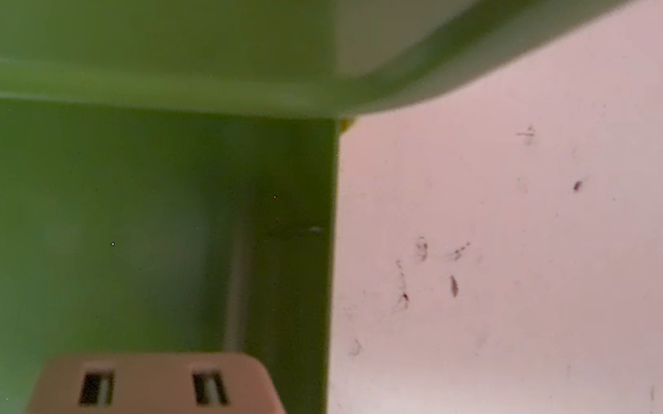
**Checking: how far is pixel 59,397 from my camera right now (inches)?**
2.9 inches

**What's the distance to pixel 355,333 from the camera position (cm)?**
17.6 centimetres

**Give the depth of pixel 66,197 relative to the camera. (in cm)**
14.3 centimetres

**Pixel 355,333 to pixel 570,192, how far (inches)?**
3.4 inches

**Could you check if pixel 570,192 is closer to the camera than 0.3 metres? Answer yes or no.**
Yes

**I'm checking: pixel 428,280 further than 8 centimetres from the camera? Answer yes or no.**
Yes

